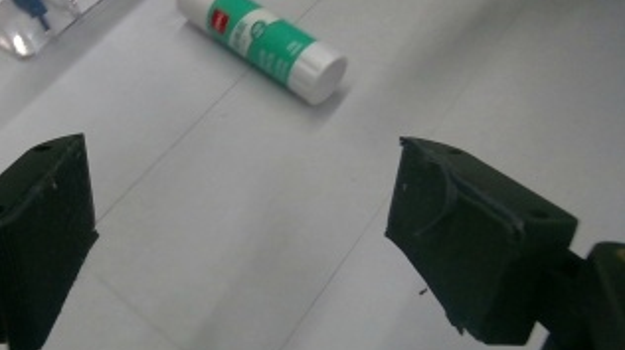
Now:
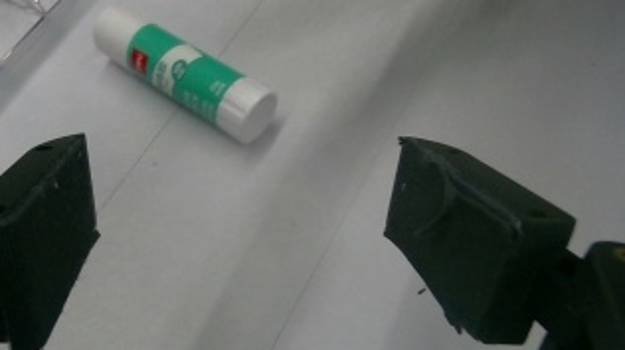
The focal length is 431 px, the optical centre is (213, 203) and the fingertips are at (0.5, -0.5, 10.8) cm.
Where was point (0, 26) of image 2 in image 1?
out of view
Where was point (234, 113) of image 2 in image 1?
[308, 72]
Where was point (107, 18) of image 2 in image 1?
out of view
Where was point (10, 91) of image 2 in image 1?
[90, 41]
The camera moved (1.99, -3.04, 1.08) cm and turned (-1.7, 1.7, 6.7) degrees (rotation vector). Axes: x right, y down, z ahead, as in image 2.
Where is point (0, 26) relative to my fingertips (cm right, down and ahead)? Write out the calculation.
In image 1: out of view, so can't triangulate
Depth ≈ 22.7 cm
Right of the camera = (x - centre x) × depth / focal length = (0 - 213) × 22.7 / 431 = -11.2 cm
Down from the camera = (y - centre y) × depth / focal length = (26 - 203) × 22.7 / 431 = -9.3 cm
Offset = (right, down, depth) - fingertips = (-11.2, -9.3, 22.7) - (0.5, -0.5, 10.8) = (-11.7, -8.8, 11.9) cm
Between the fingers? no
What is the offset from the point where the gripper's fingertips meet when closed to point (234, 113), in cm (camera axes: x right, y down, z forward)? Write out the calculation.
In image 1: (308, 72)
Lens distortion: small
With the camera's turn undone = (308, 72) rotated by (1.7, -1.7, -6.7) degrees = (279, 49)
Disparity in y = 49 - 113 = -64 px
Pixels from centre = 49 - 203 = -154 px
Depth = (focal length × move down - pixels from centre × move ahead) / disparity = (431 × (-3.04) - (-154) × 1.08) / (-64) = (-1310.24 - (-166.32)) / (-64) = -1143.92 / (-64) = 17.9 cm
Right of the camera = (x - centre x) × depth / focal length = (234 - 213) × 17.9 / 431 = 0.9 cm
Down from the camera = (y - centre y) × depth / focal length = (113 - 203) × 17.9 / 431 = -3.7 cm
Offset = (right, down, depth) - fingertips = (0.9, -3.7, 17.9) - (0.5, -0.5, 10.8) = (0.4, -3.2, 7.1) cm
Between the fingers? no
